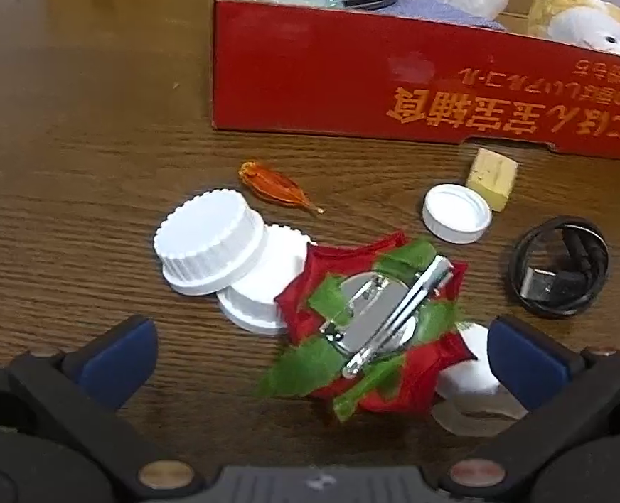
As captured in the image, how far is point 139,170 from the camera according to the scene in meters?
0.24

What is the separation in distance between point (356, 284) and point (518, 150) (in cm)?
18.0

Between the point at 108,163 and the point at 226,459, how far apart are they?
15.1 cm

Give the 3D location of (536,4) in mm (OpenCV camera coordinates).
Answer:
(162, -173, 324)

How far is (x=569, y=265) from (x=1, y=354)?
0.24 m

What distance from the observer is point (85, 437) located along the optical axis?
2.77 inches

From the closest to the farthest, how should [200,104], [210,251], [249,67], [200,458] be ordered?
[200,458], [210,251], [249,67], [200,104]

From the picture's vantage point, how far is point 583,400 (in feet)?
0.26

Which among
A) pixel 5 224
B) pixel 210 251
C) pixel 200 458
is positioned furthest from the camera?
pixel 5 224

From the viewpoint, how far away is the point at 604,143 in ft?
0.91

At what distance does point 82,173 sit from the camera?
9.07 inches

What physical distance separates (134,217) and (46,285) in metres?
0.05

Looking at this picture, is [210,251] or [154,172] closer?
[210,251]

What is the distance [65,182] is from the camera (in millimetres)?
225

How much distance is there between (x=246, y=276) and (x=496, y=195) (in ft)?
0.41

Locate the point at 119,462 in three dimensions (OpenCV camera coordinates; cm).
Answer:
(-2.6, 2.9, 6.6)

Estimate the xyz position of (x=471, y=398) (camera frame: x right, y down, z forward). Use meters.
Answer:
(0.054, 0.051, 0.170)

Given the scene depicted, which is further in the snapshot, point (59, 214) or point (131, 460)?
point (59, 214)

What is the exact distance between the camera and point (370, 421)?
0.17m

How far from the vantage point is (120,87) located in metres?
0.28

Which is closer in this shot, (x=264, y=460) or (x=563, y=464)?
(x=563, y=464)

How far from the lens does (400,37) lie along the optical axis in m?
0.22

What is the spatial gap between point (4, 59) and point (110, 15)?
0.09 metres
